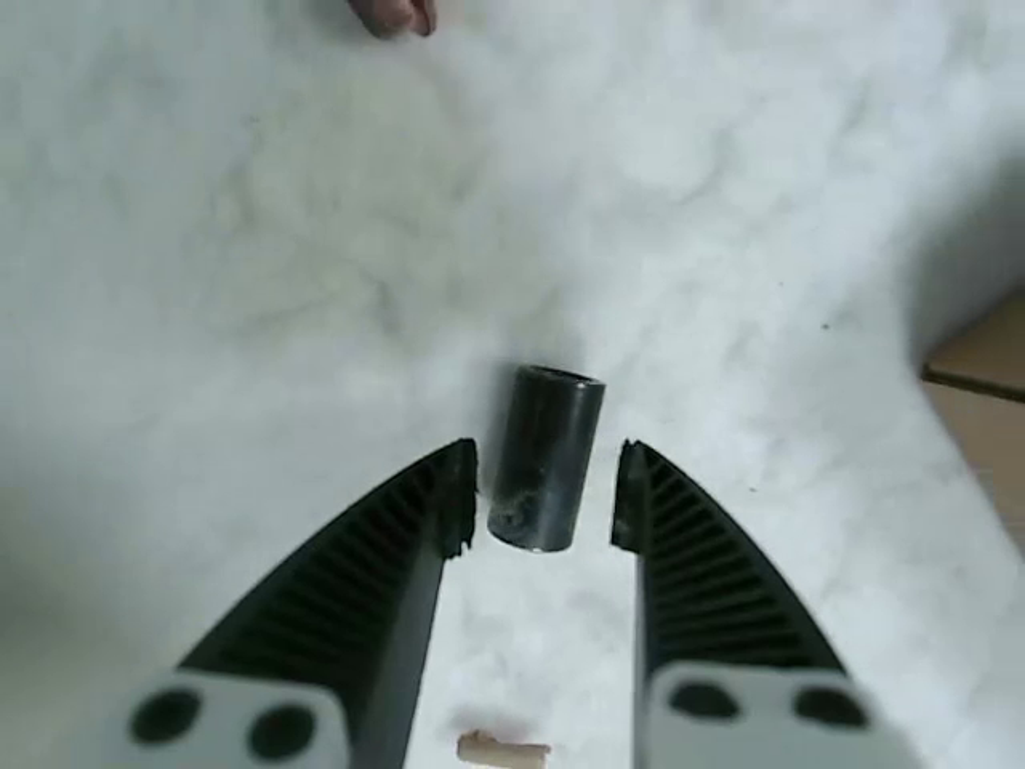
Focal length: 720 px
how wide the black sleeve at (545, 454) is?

0.7 inches.

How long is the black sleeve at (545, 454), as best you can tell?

1.4 inches.

